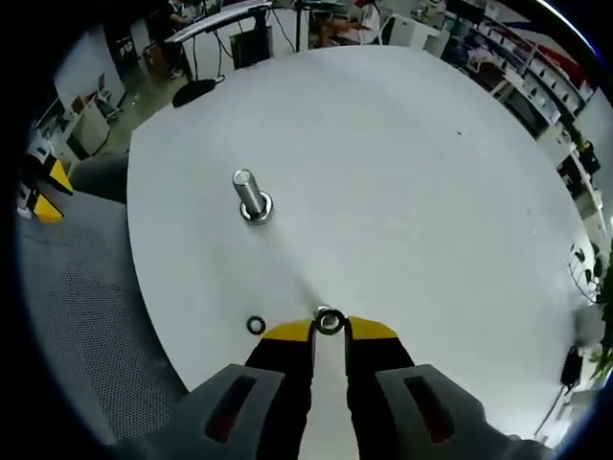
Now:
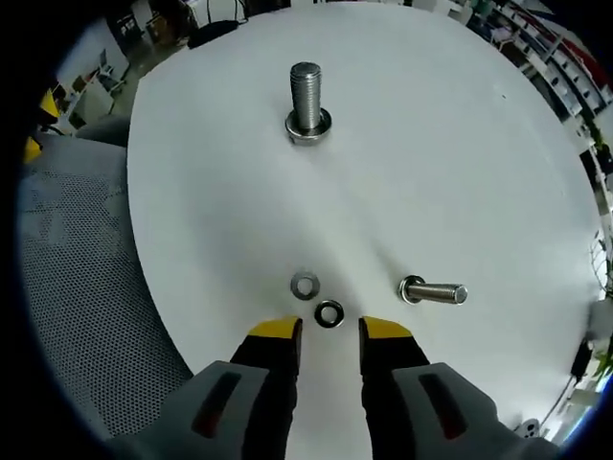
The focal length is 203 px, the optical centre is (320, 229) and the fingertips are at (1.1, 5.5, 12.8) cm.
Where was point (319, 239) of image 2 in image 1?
[265, 294]
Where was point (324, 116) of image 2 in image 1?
[265, 204]
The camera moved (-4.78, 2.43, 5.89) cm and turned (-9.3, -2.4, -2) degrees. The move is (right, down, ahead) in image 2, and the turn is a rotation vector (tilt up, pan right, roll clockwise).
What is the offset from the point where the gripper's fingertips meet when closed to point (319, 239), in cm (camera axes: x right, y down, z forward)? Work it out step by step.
In image 1: (265, 294)
Lens distortion: too large to triangulate
Depth by eye ≈ 13.9 cm
Right of the camera = (x - centre x) · depth / focal length = (319 - 320) · 13.9 / 203 = -0.1 cm
Down from the camera = (y - centre y) · depth / focal length = (239 - 229) · 13.9 / 203 = 0.7 cm
Offset = (right, down, depth) - fingertips = (-0.1, 0.7, 13.9) - (1.1, 5.5, 12.8) = (-1.2, -4.8, 1.1) cm
Between the fingers? no
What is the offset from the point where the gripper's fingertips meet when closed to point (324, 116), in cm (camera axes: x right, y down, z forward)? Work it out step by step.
In image 1: (265, 204)
Lens distortion: too large to triangulate
Depth by eye ≈ 14.4 cm
Right of the camera ≈ 0.3 cm
Down from the camera ≈ -9.1 cm
Offset = (right, down, depth) - fingertips = (0.3, -9.1, 14.4) - (1.1, 5.5, 12.8) = (-0.8, -14.6, 1.6) cm
Between the fingers? no
